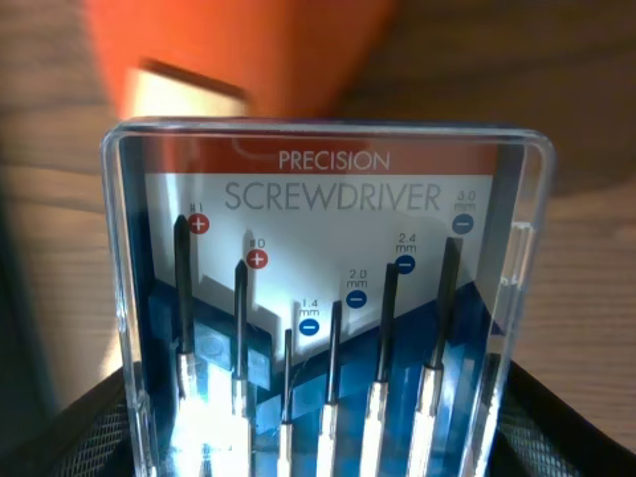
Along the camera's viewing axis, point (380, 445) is 7.5cm out.
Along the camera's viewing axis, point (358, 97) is 13.4cm out.
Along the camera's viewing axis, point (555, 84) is 12.6cm out.
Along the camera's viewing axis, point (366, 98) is 13.4cm out.
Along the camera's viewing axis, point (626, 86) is 12.4cm out.
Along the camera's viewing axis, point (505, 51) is 12.5cm out.
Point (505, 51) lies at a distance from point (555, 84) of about 1.7cm.
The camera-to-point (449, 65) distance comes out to 12.8cm.
